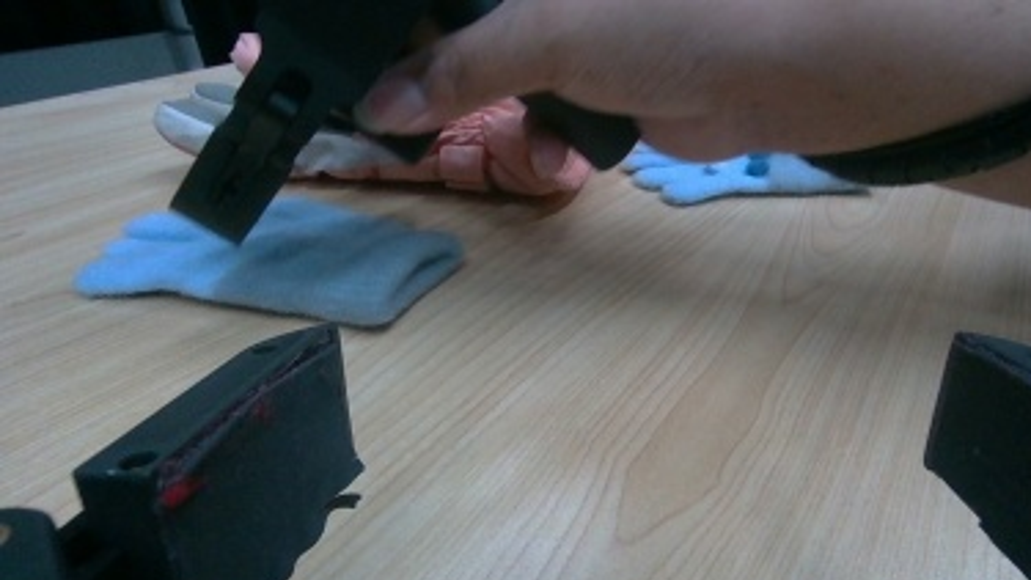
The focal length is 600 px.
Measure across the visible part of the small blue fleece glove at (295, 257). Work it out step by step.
Actual size ≈ 13.2 cm
Edges: (121, 238), (446, 275)
Size in the image = √((446 - 121)² + (275 - 238)²) = 327 px
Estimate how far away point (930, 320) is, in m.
0.227
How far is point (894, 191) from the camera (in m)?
0.328
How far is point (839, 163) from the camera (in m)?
0.194
